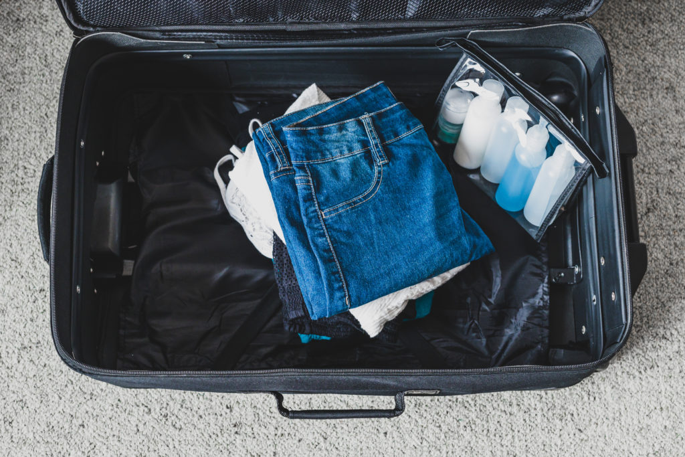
what depth is the transparent zip pouch at
Answer in a sentence. The z-distance from the camera to the transparent zip pouch is 0.986 m.
Tell me the distance from the camera to the blue liquid bottle near (522, 170). Answer in a sentence. In this image, the depth of the blue liquid bottle near (522, 170) is roughly 0.983 m.
What distance separates the jean belt loop near (374, 141) from the camera? Answer in a sentence. The camera sees the jean belt loop near (374, 141) at a depth of 0.957 m.
The point at (47, 116): how much farther than the point at (298, 264)? Answer in a sentence. With the point at (298, 264) set to zero depth, the point at (47, 116) sits at 0.222 m.
Can you tell how far the suitcase zipper near (325, 373) is from the camera? Answer in a sentence. In this image, the depth of the suitcase zipper near (325, 373) is roughly 0.911 m.
